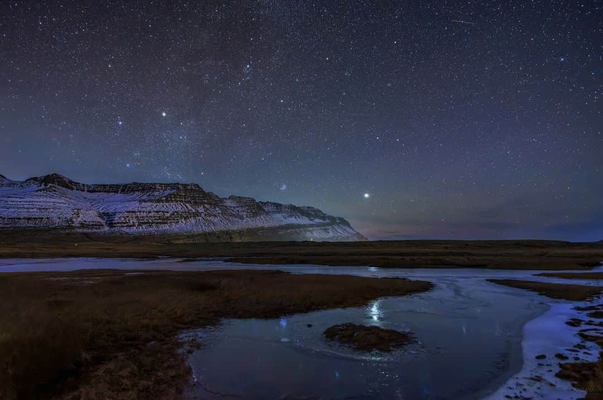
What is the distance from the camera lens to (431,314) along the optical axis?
1728 cm

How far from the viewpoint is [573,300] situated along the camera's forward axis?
21.1 metres

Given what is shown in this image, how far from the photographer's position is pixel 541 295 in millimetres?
23406

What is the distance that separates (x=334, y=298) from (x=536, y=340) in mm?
10708

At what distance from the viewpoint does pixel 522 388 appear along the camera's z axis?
8445 mm

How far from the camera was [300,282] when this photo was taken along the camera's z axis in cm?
2673

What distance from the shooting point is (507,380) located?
8.93 meters

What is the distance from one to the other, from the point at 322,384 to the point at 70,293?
18.7 m

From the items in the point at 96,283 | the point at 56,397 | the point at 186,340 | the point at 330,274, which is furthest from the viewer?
the point at 330,274

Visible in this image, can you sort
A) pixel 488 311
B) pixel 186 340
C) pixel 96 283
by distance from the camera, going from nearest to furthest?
pixel 186 340 < pixel 488 311 < pixel 96 283

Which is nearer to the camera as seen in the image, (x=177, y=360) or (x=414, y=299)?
(x=177, y=360)

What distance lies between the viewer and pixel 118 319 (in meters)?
14.3

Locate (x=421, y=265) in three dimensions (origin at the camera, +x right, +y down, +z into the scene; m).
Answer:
(18.01, 9.91, 49.81)

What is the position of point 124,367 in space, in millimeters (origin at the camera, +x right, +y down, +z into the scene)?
(-5092, 4811, 9516)

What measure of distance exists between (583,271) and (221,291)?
142 ft

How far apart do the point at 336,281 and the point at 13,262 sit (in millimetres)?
62891

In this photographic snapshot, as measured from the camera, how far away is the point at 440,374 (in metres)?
9.45

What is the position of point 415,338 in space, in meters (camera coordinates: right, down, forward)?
(4.45, 5.42, 12.98)

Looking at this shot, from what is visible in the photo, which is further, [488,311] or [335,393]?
[488,311]

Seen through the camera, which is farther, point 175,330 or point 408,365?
point 175,330

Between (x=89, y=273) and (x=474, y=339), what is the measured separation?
39.7 m

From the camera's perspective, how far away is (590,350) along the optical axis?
36.2 ft

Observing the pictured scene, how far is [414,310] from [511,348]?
6852 millimetres
